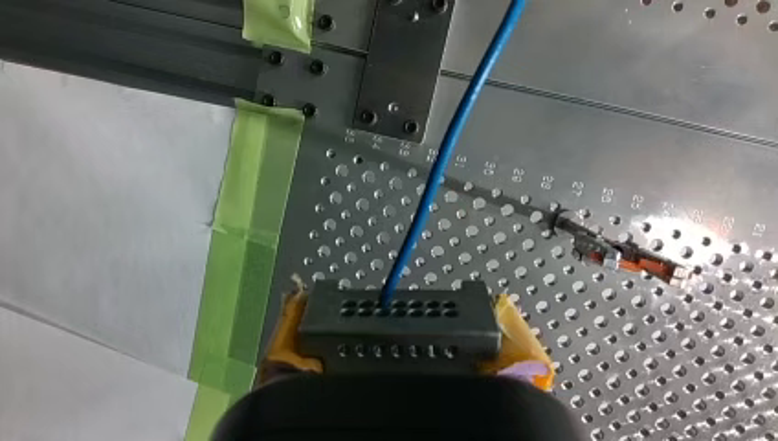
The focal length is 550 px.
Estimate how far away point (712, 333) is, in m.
0.379
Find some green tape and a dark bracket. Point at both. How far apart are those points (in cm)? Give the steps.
Green tape: pixel (276, 19), depth: about 38.0 cm
Dark bracket: pixel (411, 22), depth: about 37.0 cm
Difference across the image: about 9.3 cm
Depth difference = 38.0 - 37.0 = 1.0 cm
Distance = sqrt(difference across the image^2 + depth difference^2) = sqrt(9.3^2 + 1.0^2) = 9.4 cm
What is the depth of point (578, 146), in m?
0.371
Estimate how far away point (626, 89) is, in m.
0.363
